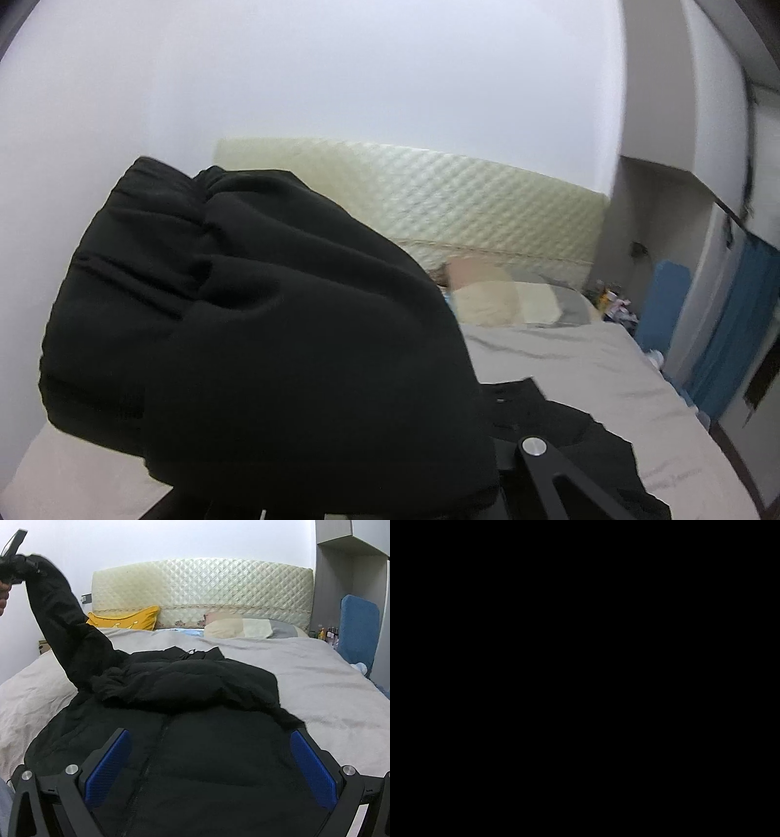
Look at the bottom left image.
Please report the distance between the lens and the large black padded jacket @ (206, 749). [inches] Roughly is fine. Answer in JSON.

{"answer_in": 12}

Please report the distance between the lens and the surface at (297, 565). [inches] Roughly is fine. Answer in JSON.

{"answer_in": 43}

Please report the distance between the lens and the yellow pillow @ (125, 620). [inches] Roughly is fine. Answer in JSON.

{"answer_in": 48}

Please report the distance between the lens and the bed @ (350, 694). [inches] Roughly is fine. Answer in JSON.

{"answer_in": 18}

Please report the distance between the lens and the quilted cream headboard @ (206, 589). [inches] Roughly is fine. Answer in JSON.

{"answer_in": 48}

